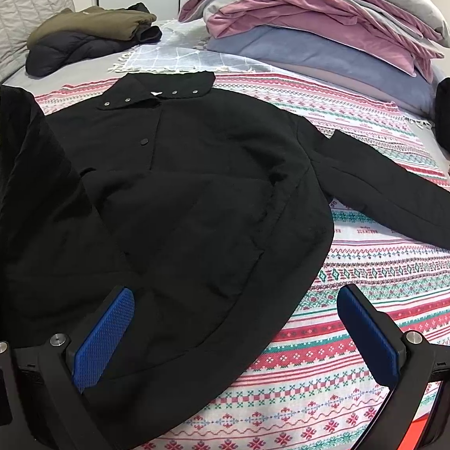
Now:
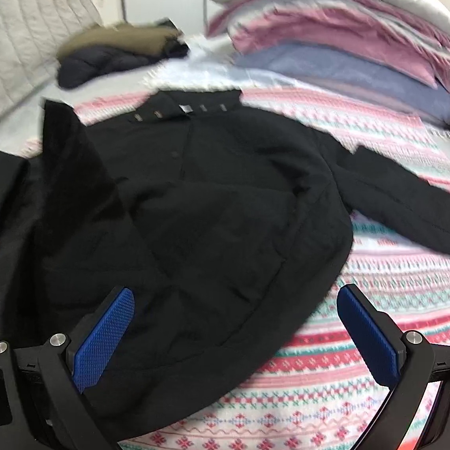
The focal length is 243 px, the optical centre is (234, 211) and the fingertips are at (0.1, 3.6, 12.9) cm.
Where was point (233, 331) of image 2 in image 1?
[213, 330]
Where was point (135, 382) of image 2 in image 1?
[117, 389]
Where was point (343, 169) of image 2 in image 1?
[321, 156]
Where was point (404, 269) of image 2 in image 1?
[385, 258]
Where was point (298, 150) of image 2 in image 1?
[273, 136]
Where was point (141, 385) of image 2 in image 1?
[124, 392]
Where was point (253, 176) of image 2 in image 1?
[227, 164]
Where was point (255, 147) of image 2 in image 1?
[228, 133]
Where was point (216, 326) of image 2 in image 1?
[194, 326]
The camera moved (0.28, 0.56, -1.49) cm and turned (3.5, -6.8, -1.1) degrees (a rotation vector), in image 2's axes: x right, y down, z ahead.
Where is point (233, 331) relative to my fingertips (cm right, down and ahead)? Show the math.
Same point in image 1: (213, 330)
Lens distortion: large, but it mostly cancels out here
With the camera's turn undone = (213, 330) rotated by (-3.5, 6.8, 1.1) degrees = (239, 348)
Disparity in y = 348 − 331 = 17 px
Pixels from centre = 348 − 211 = 137 px
Depth = (focal length × move down − pixels from centre × move ahead) / disparity = (243 × 0.56 − 137 × (-1.49)) / 17 = (136.08 − (-204.13)) / 17 = 340.21 / 17 = 20.0 cm
Right of the camera ≈ -0.1 cm
Down from the camera ≈ 10.8 cm
From the fingertips = (right, down, depth) − fingertips = (-0.1, 10.8, 20.0) − (0.1, 3.6, 12.9) = (-0.2, 7.2, 7.1) cm
Between the fingers? no
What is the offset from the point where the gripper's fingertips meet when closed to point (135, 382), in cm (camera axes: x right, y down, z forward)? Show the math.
Same point in image 1: (117, 389)
Lens distortion: too large to triangulate
Depth by eye ≈ 15.4 cm
Right of the camera ≈ -8.3 cm
Down from the camera ≈ 14.4 cm
From the fingertips = (right, down, depth) − fingertips = (-8.3, 14.4, 15.4) − (0.1, 3.6, 12.9) = (-8.4, 10.8, 2.5) cm
Between the fingers? no
